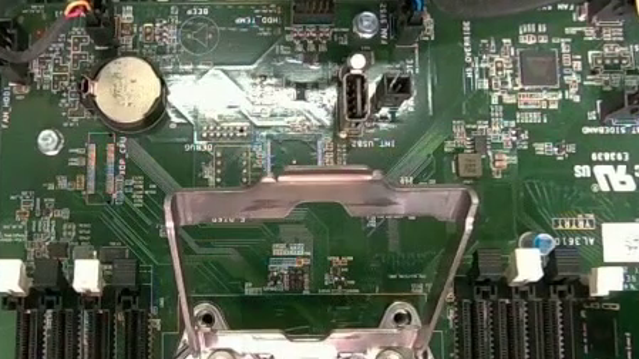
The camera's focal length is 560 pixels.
width (the chip at pixel 538,64) - 1.2cm
distance camera to the chip at pixel 538,64 - 16.9cm
